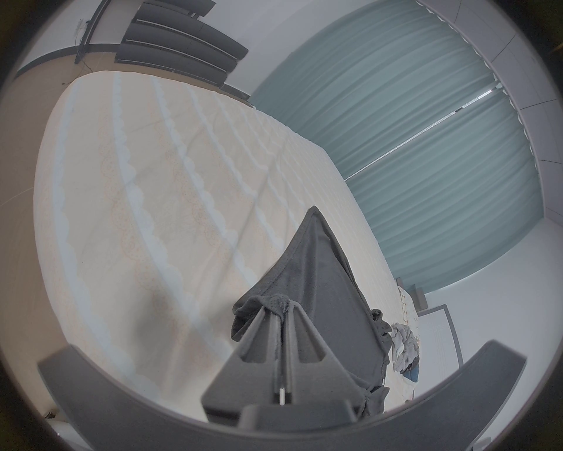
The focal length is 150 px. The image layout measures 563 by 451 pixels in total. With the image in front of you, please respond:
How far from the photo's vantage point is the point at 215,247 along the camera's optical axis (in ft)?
0.509

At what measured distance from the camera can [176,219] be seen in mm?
136

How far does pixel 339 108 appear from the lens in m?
1.260

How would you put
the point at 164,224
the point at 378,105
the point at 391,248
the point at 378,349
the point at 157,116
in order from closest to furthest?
the point at 164,224 → the point at 157,116 → the point at 378,349 → the point at 378,105 → the point at 391,248

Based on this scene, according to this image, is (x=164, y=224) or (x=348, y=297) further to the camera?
(x=348, y=297)

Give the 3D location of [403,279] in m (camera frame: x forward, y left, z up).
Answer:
(1.429, -1.446, -0.638)

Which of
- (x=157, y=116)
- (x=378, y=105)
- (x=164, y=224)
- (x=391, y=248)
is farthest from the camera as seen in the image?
(x=391, y=248)

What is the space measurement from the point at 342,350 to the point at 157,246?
32.5cm

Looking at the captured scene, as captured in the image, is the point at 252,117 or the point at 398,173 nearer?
the point at 252,117

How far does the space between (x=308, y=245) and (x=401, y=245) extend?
1.649 m

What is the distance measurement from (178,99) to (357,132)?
157.8cm

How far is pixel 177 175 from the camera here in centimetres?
15.4

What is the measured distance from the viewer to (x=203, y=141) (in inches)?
8.08

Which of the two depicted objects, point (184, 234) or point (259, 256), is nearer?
point (184, 234)

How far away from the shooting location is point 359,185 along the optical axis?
4.651 feet

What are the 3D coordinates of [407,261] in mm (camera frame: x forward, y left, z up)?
(1357, -1411, -405)

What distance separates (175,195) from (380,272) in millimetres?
974

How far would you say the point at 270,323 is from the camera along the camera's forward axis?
7.1 cm

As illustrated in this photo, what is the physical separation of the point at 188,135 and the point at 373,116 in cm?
167.0

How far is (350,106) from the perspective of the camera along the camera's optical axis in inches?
47.25

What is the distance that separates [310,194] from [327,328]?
33.4cm

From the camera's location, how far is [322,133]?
1.436m

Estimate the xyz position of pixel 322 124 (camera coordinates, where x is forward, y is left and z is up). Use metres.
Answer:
(1.401, -0.447, 1.058)
